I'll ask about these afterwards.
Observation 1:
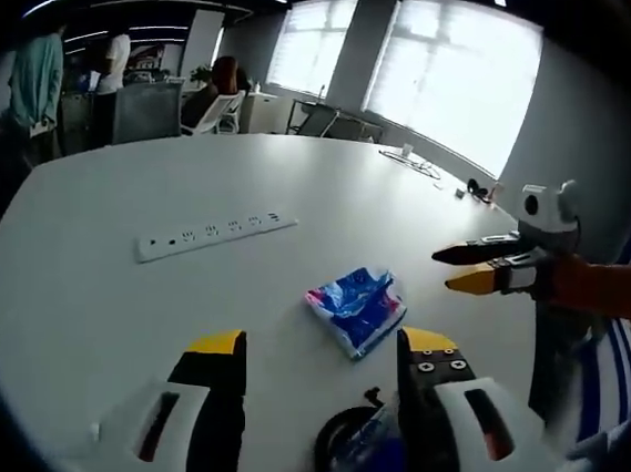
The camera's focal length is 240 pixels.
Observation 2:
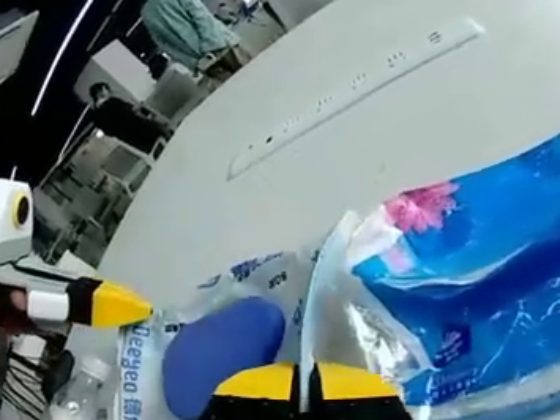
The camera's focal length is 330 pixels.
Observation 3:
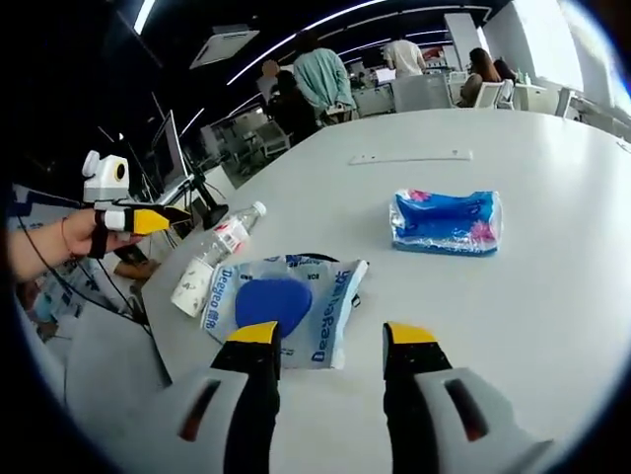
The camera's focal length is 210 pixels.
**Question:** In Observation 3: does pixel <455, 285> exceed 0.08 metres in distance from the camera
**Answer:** yes

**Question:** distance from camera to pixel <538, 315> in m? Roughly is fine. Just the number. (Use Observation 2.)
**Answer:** 0.08

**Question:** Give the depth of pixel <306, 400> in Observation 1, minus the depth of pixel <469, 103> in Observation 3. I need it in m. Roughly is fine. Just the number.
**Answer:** -1.05

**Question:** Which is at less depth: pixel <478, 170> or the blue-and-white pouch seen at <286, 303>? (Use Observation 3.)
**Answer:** blue-and-white pouch seen at <286, 303>

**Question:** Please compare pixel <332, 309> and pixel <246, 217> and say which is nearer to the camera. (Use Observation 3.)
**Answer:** pixel <332, 309>

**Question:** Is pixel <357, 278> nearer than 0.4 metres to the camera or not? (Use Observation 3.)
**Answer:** yes

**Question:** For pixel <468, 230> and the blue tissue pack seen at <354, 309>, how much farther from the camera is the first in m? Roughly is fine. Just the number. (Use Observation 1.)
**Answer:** 0.42

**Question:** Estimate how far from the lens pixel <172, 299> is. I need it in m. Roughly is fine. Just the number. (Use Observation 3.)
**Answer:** 0.23

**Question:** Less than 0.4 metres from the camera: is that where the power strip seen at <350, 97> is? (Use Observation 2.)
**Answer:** yes

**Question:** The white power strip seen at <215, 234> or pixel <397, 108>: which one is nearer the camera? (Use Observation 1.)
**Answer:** white power strip seen at <215, 234>

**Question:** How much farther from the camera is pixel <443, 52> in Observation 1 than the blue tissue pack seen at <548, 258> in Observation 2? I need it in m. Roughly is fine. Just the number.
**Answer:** 1.51

